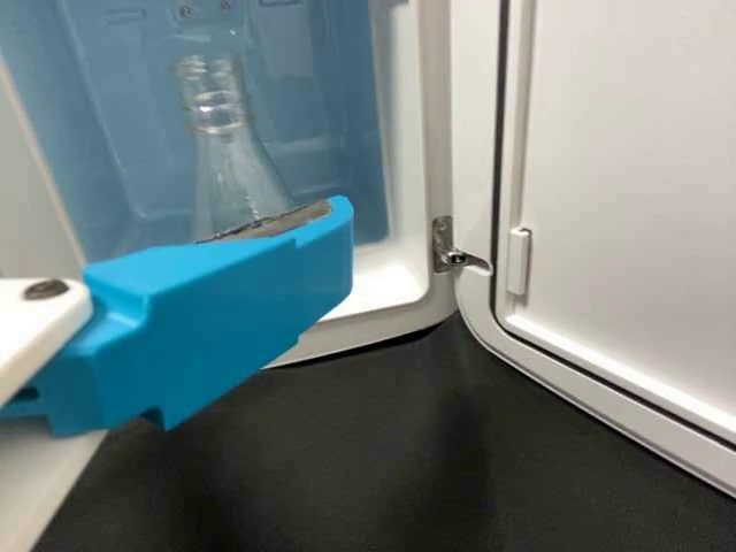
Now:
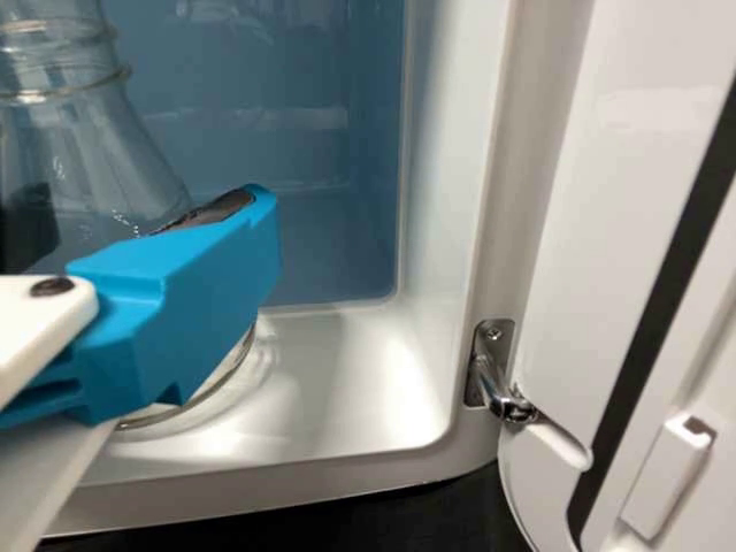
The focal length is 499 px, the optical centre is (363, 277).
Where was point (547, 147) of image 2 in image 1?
[446, 123]
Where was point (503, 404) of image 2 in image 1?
[450, 256]
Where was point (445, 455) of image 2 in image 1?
[430, 307]
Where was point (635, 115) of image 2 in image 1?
[472, 103]
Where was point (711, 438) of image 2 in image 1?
[529, 233]
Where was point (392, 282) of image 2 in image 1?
[387, 230]
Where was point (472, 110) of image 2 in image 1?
[412, 113]
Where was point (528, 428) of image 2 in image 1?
[465, 268]
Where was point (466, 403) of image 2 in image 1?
[436, 271]
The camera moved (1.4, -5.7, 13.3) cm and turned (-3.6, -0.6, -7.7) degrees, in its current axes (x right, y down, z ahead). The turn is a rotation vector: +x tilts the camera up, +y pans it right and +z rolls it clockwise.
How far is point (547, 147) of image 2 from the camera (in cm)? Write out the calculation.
In image 1: (446, 123)
Lens distortion: small
Corrected for the turn = (446, 123) rotated by (3.6, 0.6, 7.7) degrees = (476, 101)
Parallax in x = 476 - 547 = -71 px
Pixels from centre = 476 - 363 = 113 px
Depth = (focal length * move right - pixels from centre * move ahead) / parallax = (499 * 1.4 - 113 * 13.3) / (-71) = (698.6 - 1502.9) / (-71) = -804.3 / (-71) = 11.3 cm
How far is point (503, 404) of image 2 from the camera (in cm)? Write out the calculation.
In image 1: (450, 256)
Lens distortion: small
Corrected for the turn = (450, 256) rotated by (3.6, 0.6, 7.7) degrees = (460, 237)
Parallax in y = 237 - 404 = -167 px
Pixels from centre = 237 - 277 = -40 px
Depth = (focal length * move down - pixels from centre * move ahead) / parallax = (499 * (-5.7) - (-40) * 13.3) / (-167) = (-2844.3 - (-532)) / (-167) = -2312.3 / (-167) = 13.8 cm
